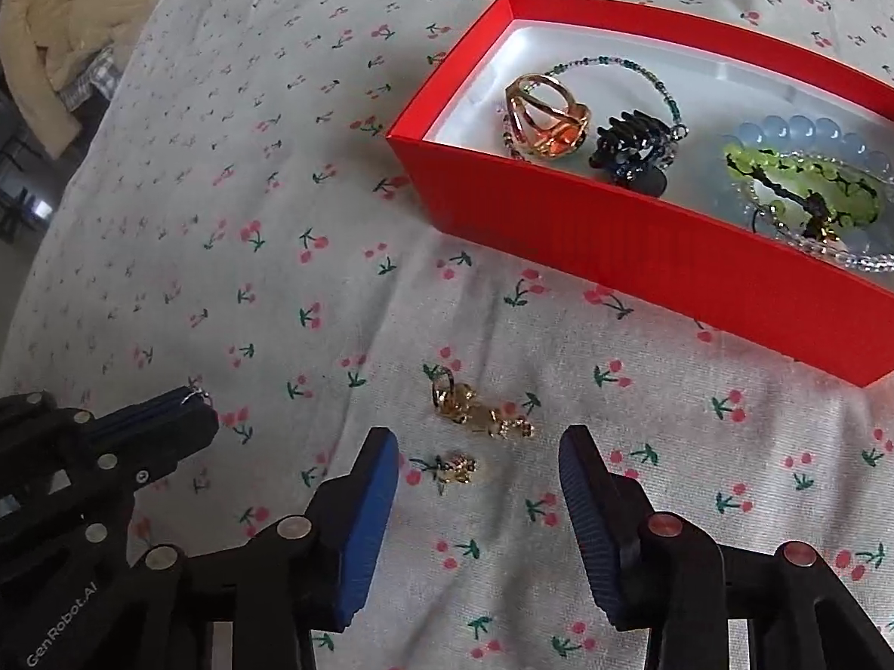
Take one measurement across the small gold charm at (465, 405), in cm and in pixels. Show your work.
Real size ≈ 3.1 cm
Endpoints: (432, 384), (509, 432)
Size in pixels = √((509 − 432)² + (432 − 384)²) = 91 px
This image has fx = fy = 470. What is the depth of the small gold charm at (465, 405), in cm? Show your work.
Distance from the camera = focal length × real size / size in pixels = 470 × 3.1 / 91 = 16.0 cm
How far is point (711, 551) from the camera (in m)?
0.067
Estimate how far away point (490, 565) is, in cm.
13.0
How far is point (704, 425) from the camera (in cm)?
13.1
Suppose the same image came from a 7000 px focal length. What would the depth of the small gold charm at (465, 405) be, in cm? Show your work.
Distance from the camera = focal length × real size / size in pixels = 7000 × 3.1 / 91 = 238.5 cm
